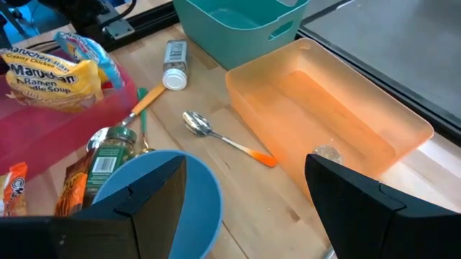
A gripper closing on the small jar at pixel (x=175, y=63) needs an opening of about 4 centimeters.
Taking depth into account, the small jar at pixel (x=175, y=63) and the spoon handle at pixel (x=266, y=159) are 25 centimeters apart.
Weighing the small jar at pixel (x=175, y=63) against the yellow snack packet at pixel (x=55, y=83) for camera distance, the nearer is the yellow snack packet.
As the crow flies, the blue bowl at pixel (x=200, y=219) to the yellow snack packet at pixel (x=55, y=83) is 28 centimeters.
